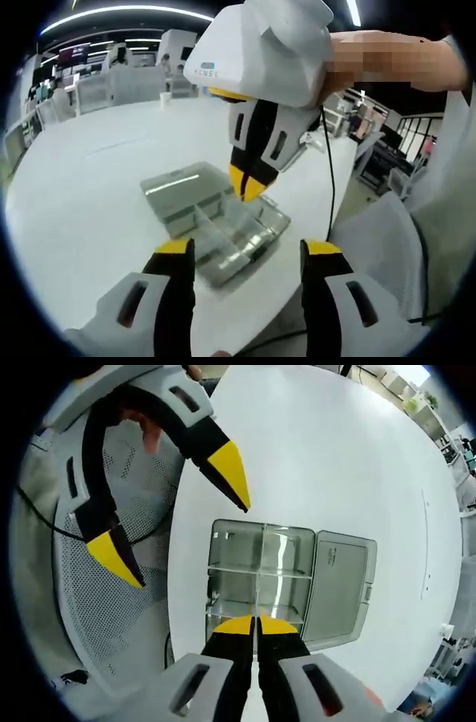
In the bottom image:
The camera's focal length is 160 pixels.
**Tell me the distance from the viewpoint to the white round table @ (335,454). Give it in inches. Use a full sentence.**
The depth of the white round table @ (335,454) is 8.1 inches.

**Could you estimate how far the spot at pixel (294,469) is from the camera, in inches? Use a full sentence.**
From the lens, the spot at pixel (294,469) is about 8.4 inches away.

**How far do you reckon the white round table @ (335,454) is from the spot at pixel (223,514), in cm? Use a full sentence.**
The actual distance between the white round table @ (335,454) and the spot at pixel (223,514) is close to 22.4 centimetres.

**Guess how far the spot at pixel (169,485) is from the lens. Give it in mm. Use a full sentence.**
The camera is separated from the spot at pixel (169,485) by 238 millimetres.

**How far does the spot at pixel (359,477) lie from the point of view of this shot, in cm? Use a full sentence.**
The spot at pixel (359,477) is at a depth of 20.0 centimetres.

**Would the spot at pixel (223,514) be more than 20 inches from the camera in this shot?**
No

